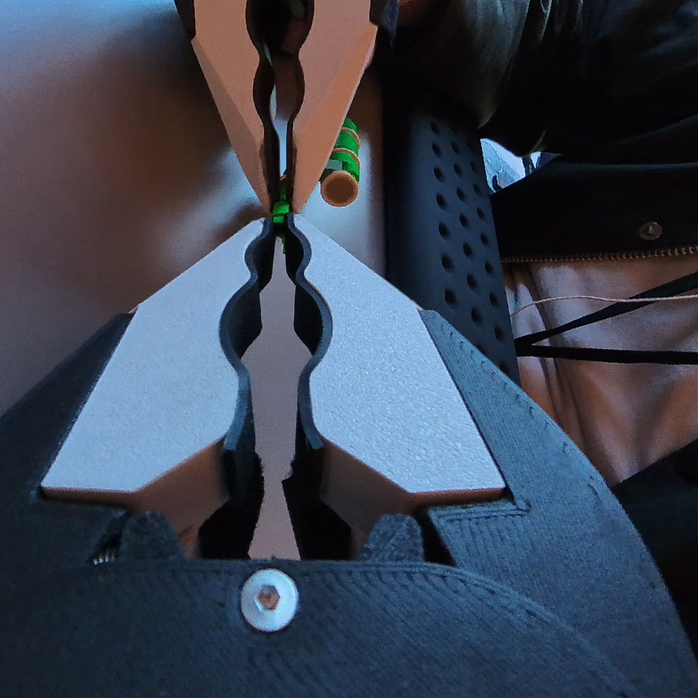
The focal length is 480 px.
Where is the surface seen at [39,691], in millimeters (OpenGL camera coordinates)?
(-29, -31, -47)

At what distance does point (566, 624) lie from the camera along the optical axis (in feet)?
0.20

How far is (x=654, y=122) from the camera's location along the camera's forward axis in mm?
375

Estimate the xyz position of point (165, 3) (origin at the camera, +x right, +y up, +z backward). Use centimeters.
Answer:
(-8.0, 15.0, -17.8)

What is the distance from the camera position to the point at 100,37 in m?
0.15

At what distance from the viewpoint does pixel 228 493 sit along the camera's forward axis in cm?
7.7

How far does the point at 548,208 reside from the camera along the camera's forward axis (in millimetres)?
388

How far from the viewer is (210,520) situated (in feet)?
0.48

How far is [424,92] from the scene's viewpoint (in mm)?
317

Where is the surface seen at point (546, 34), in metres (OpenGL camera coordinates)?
(0.144, 0.234, -0.342)

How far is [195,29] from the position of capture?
0.453ft

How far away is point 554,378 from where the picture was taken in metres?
0.36
